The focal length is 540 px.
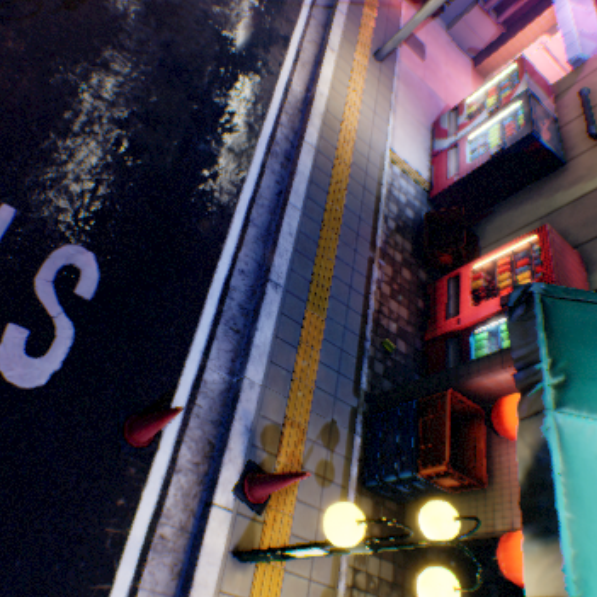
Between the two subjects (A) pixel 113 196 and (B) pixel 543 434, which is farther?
(A) pixel 113 196

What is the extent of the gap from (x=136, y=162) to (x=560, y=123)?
7452mm

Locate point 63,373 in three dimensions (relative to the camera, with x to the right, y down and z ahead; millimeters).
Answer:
(-2130, 685, 4849)

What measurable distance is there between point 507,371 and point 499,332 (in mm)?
1607

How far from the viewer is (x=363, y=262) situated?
8073 mm

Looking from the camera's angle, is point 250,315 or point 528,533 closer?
point 528,533

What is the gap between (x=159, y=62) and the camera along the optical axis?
23.9 feet

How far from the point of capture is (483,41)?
14208 millimetres

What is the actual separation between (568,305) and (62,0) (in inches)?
261

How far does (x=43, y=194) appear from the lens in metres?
5.43

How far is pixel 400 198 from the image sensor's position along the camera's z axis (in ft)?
31.4

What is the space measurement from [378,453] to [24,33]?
6222mm

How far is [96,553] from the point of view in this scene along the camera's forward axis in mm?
4425

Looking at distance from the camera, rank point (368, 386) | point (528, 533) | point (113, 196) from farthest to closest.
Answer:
1. point (368, 386)
2. point (113, 196)
3. point (528, 533)

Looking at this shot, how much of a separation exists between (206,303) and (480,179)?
5.77 metres

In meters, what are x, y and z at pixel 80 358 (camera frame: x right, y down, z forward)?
(-2.04, 0.56, 5.01)

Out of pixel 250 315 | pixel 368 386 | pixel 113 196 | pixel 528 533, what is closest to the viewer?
pixel 528 533

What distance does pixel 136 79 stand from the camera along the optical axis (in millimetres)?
6910

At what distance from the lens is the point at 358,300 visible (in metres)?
7.65

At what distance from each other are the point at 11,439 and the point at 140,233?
2.56m

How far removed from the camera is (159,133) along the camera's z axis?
22.2 ft

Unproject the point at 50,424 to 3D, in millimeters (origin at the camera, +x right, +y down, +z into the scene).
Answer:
(-2146, 1092, 4601)

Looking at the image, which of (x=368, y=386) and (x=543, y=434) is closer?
(x=543, y=434)
